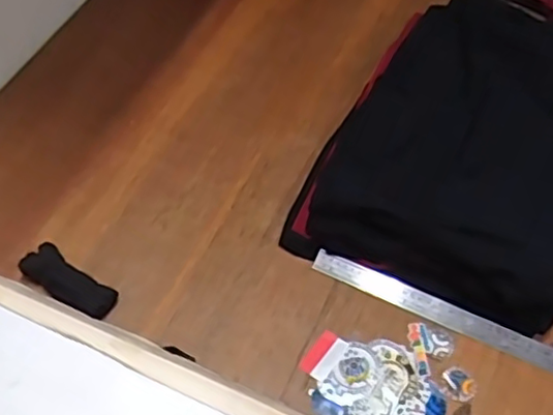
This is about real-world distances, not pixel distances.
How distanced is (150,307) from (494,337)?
421 millimetres

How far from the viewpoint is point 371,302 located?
831mm

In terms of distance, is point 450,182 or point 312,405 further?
point 450,182

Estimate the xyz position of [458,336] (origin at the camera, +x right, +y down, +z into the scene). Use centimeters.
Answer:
(22.2, 15.8, 80.4)

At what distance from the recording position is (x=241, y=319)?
805 millimetres

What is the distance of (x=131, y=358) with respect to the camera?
0.598 m

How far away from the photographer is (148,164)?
0.953 metres

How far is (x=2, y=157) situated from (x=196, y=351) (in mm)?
428

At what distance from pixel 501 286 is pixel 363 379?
196 mm

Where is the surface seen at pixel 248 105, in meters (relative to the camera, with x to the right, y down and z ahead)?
(-0.043, -0.157, 1.009)

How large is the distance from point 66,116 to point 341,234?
0.465m

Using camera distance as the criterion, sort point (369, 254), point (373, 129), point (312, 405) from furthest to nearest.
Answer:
1. point (373, 129)
2. point (369, 254)
3. point (312, 405)

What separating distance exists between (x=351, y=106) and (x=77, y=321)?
0.570 m

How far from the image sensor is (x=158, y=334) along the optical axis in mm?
793

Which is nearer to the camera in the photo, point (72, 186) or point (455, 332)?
point (455, 332)

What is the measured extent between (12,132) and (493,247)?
70.2 cm

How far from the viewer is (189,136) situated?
0.984 m

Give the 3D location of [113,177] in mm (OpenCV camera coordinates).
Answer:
(-231, -43, 934)

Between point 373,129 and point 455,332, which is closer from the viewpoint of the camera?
point 455,332

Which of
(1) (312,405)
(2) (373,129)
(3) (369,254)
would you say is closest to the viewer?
(1) (312,405)

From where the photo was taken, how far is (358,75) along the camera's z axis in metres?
1.076

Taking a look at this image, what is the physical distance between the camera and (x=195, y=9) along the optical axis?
3.699 feet

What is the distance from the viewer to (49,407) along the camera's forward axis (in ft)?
1.903
